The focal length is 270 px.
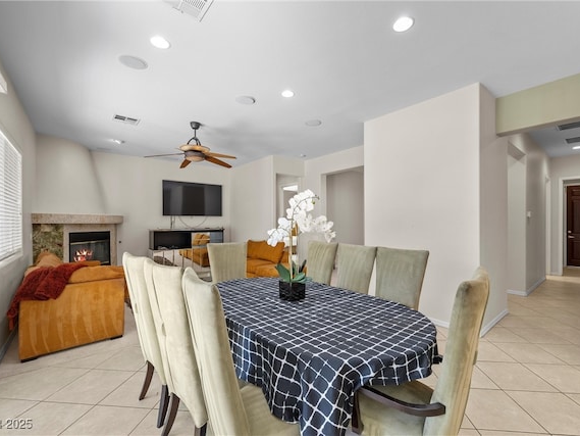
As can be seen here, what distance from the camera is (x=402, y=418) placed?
1057 millimetres

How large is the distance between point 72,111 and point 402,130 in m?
4.15

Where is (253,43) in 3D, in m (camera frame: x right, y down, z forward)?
(-0.28, -1.35, 2.15)

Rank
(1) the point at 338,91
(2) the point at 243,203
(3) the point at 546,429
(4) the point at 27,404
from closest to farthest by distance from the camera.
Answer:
1. (3) the point at 546,429
2. (4) the point at 27,404
3. (1) the point at 338,91
4. (2) the point at 243,203

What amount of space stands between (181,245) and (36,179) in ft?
8.95

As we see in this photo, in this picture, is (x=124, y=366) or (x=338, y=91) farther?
(x=338, y=91)

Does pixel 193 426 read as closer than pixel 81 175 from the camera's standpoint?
Yes

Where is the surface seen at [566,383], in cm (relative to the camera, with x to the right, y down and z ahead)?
(206, 123, 196)

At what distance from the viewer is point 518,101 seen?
2830 millimetres

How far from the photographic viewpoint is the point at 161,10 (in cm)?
183

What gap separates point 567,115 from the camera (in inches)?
98.8

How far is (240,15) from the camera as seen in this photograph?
6.11 feet

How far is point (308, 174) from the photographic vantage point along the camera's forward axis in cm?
620

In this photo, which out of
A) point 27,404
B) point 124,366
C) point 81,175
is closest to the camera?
point 27,404

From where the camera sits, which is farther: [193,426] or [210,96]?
[210,96]

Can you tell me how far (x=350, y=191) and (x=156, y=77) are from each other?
518 centimetres

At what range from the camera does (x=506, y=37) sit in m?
2.01

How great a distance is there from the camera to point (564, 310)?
3.45 m

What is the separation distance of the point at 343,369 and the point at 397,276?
4.11ft

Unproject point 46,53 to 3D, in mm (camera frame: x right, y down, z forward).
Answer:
(-2007, -1358, 2359)

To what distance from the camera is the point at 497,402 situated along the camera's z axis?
5.82ft

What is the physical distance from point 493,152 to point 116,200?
6.48m

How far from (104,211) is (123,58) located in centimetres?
394
